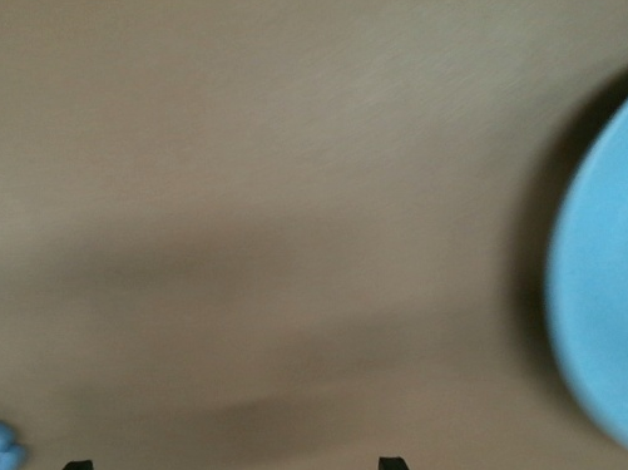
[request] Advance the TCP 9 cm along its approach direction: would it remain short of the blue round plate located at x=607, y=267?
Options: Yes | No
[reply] No
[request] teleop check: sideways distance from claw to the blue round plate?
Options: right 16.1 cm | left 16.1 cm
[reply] right 16.1 cm
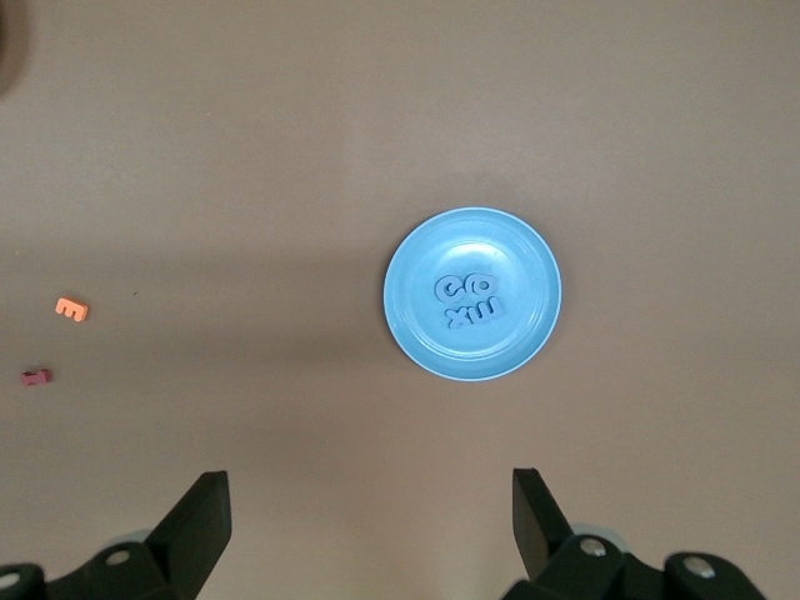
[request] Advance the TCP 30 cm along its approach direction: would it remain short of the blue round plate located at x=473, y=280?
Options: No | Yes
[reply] Yes
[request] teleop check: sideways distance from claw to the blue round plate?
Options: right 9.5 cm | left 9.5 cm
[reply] right 9.5 cm
